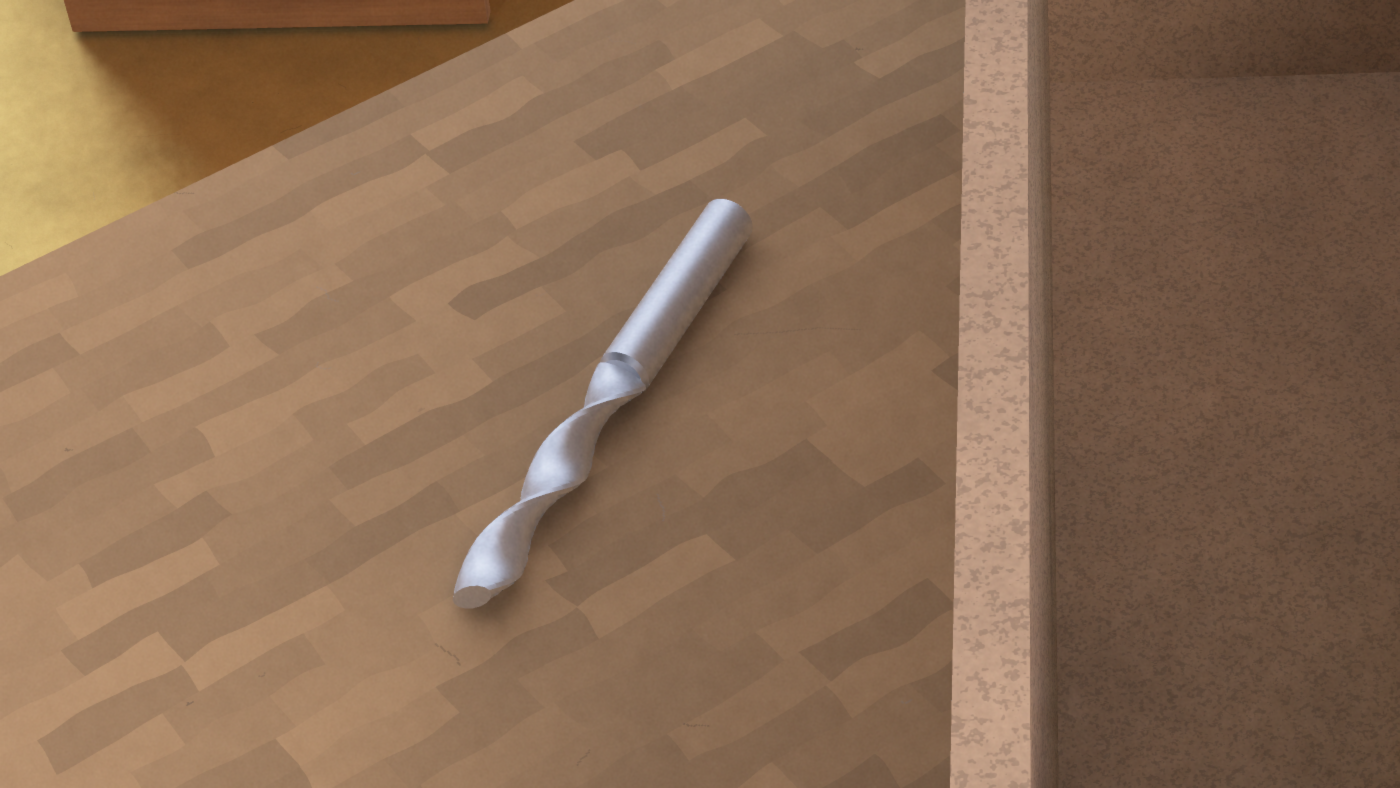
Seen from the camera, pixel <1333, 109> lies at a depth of 67 cm.
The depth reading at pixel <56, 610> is 60 cm.
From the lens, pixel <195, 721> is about 58 cm away.
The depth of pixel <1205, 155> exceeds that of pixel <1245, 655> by 10 cm.
